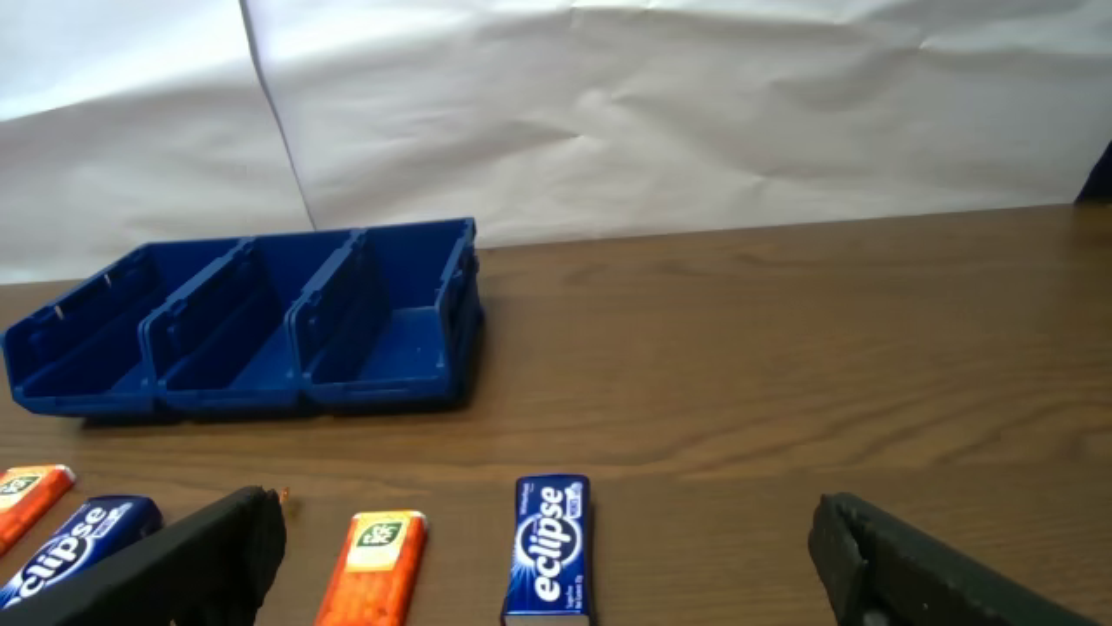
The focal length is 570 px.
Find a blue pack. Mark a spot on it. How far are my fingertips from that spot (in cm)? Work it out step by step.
Where the fingertips would meet: pixel (554, 493), depth ~ 9.9 cm
Blue pack: pixel (549, 571), depth ~ 25.3 cm
Ahead = object depth - fingertip depth = 25.3 - 9.9 = 15.4 cm
Right of the fingertips ~ -0.1 cm
Down from the fingertips ~ 8.2 cm
Distance = sqrt(ahead**2 + right**2 + down**2) = sqrt(15.4**2 + (-0.1)**2 + 8.2**2) = 17.4 cm
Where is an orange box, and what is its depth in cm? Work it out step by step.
Location: (369, 592)
Opposite edges: (337, 560), (414, 581)
Size in pixels = sqrt((414 - 337)**2 + (581 - 560)**2) = 80 px
True size ~ 4.0 cm
Depth = focal length * true size / size in pixels = 570 * 4.0 / 80 = 28.5 cm
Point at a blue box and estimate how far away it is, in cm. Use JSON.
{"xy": [322, 320], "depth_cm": 39.6}
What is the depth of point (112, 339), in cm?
44.7
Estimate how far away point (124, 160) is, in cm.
58.7
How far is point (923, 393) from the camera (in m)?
0.37
